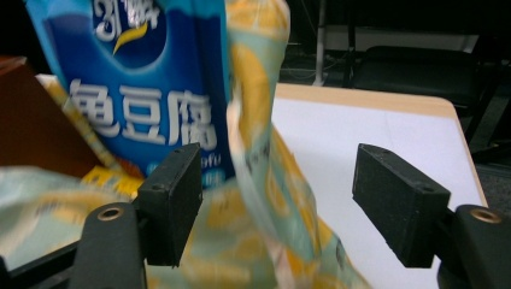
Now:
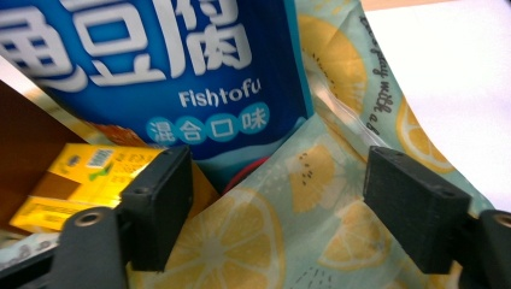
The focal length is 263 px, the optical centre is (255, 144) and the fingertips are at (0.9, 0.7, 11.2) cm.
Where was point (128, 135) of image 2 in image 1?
[135, 169]
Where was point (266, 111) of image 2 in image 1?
[223, 174]
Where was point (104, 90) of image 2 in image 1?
[127, 141]
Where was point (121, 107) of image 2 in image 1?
[135, 150]
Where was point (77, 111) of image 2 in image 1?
[108, 146]
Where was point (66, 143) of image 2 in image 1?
[95, 165]
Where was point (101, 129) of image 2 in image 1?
[120, 161]
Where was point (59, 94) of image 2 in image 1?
[100, 137]
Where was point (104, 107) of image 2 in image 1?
[124, 150]
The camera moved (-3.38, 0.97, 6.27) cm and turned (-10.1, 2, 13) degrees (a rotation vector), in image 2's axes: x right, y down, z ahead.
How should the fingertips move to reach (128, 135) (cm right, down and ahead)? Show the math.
Match in image 1: (135, 169)
Lens distortion: small, but there's too little parallax to triangulate reliably
Depth ~ 13.3 cm
Right of the camera = (x - centre x) * depth / focal length = (128 - 255) * 13.3 / 263 = -6.4 cm
Down from the camera = (y - centre y) * depth / focal length = (135 - 144) * 13.3 / 263 = -0.5 cm
From the fingertips = (right, down, depth) - fingertips = (-6.4, -0.5, 13.3) - (0.9, 0.7, 11.2) = (-7.3, -1.2, 2.1) cm
Between the fingers? no
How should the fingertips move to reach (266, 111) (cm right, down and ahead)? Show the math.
Match in image 1: (223, 174)
Lens distortion: small
Without the rotation = (223, 174) rotated by (10.1, -2, -13) degrees = (216, 135)
Disparity in x = 216 - 266 = -50 px
Pixels from centre = 216 - 255 = -39 px
Depth = (focal length * move right - pixels from centre * move ahead) / disparity = (263 * (-3.38) - (-39) * 6.27) / (-50) = (-888.94 - (-244.53)) / (-50) = -644.41 / (-50) = 12.9 cm
Right of the camera = (x - centre x) * depth / focal length = (266 - 255) * 12.9 / 263 = 0.5 cm
Down from the camera = (y - centre y) * depth / focal length = (111 - 144) * 12.9 / 263 = -1.6 cm
From the fingertips = (right, down, depth) - fingertips = (0.5, -1.6, 12.9) - (0.9, 0.7, 11.2) = (-0.4, -2.3, 1.7) cm
Between the fingers? no
